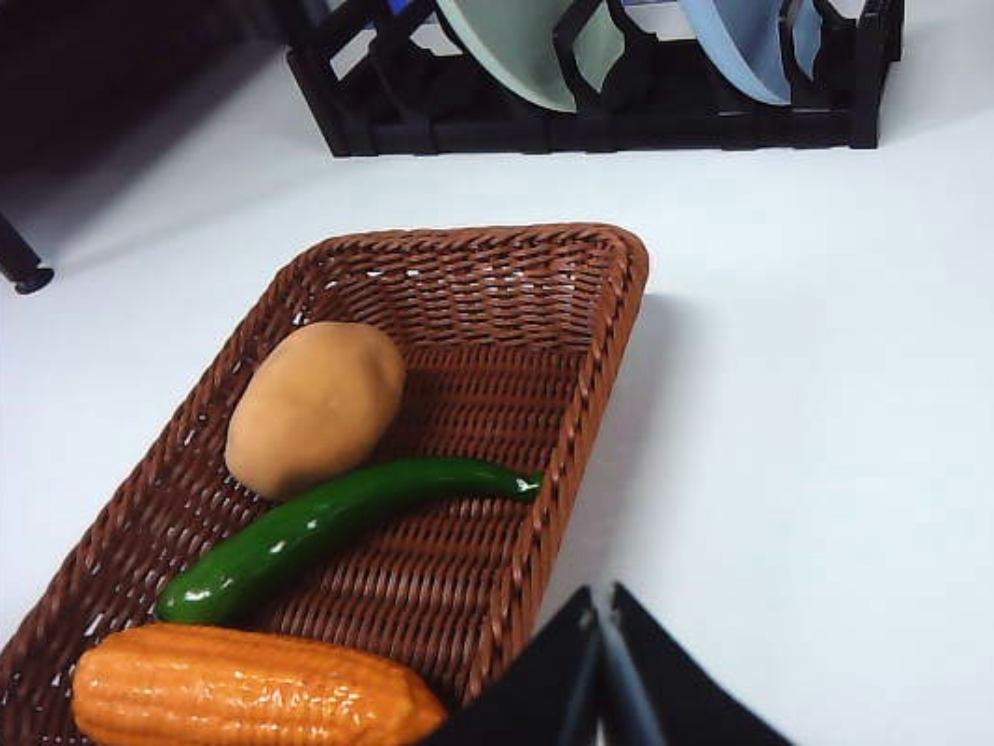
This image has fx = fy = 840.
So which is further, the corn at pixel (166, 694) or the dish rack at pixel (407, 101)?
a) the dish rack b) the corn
a
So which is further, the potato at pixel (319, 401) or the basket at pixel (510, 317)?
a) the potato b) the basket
b
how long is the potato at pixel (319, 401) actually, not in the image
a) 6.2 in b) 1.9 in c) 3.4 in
c
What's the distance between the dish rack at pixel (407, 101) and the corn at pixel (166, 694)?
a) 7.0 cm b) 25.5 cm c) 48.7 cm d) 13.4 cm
c
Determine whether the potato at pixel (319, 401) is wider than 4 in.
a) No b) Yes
a
